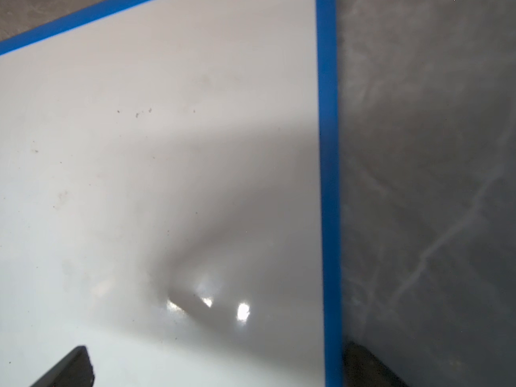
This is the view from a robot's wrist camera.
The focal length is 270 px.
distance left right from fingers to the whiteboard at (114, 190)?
left by 52 mm
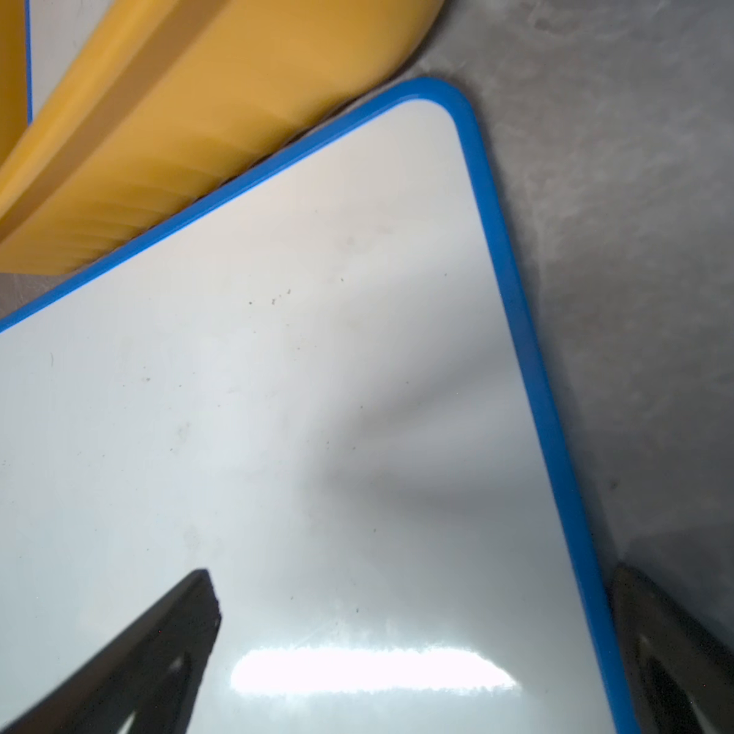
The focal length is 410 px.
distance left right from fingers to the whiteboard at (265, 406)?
left by 53 mm
